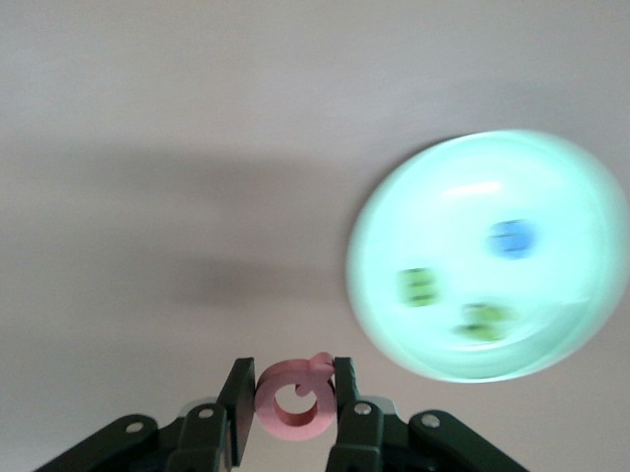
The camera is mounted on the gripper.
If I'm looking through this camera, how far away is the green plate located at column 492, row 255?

Approximately 12.2 in

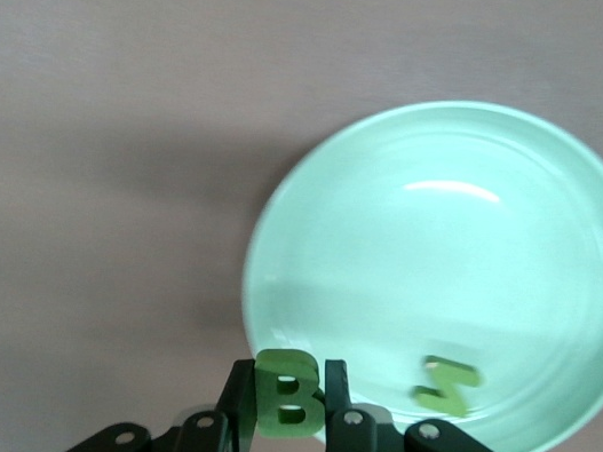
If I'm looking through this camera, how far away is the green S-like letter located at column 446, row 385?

Approximately 9.6 in

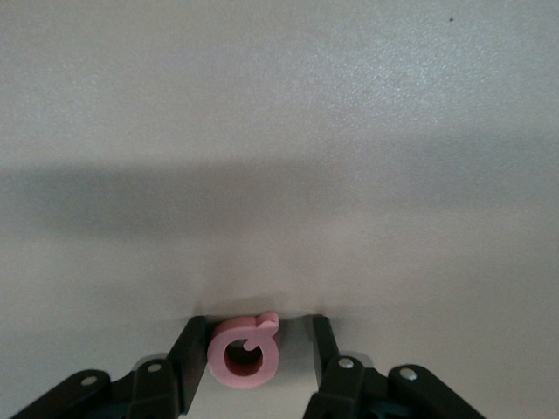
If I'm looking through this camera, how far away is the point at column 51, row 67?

Approximately 5.1 in

